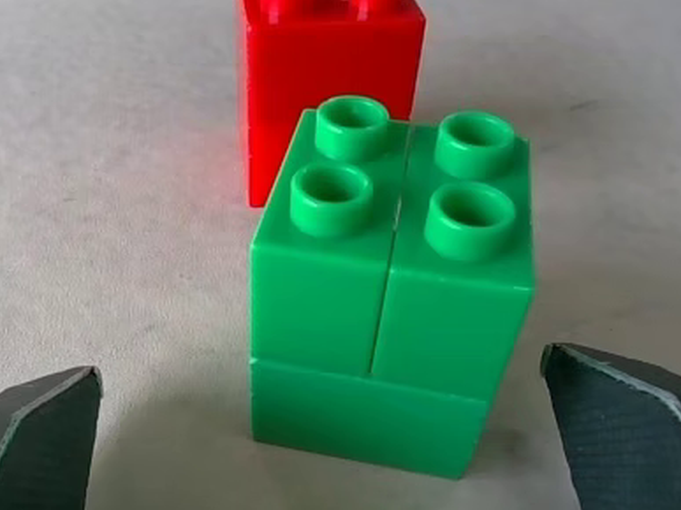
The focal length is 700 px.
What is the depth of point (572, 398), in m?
0.094
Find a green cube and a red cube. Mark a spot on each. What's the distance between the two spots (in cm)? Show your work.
Green cube: pixel (461, 266), depth ≈ 7.8 cm
Red cube: pixel (333, 27), depth ≈ 12.2 cm
Difference across the image ≈ 4.9 cm
Depth difference = 12.2 − 7.8 = 4.4 cm
Straight-line distance = √(difference across the image² + depth difference²) = √(4.9² + 4.4²) = 6.6 cm
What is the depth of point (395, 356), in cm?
8.6
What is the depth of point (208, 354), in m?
0.116
